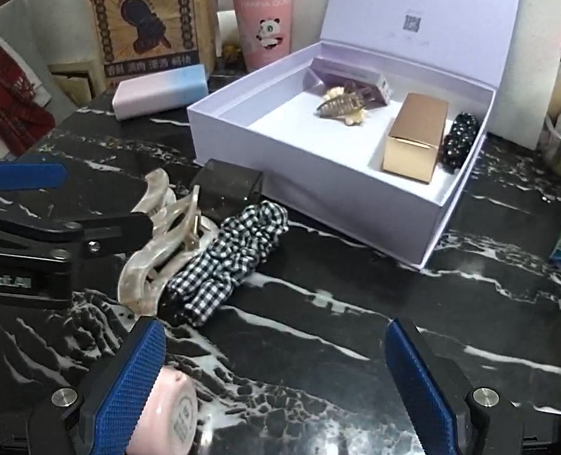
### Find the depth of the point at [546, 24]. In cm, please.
about 25.9 cm

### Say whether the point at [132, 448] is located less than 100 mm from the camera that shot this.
no

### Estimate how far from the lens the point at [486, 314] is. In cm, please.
about 21.3 cm

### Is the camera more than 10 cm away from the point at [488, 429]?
no

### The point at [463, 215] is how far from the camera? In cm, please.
about 27.8 cm

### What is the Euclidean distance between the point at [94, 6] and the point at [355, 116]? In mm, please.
about 364 mm

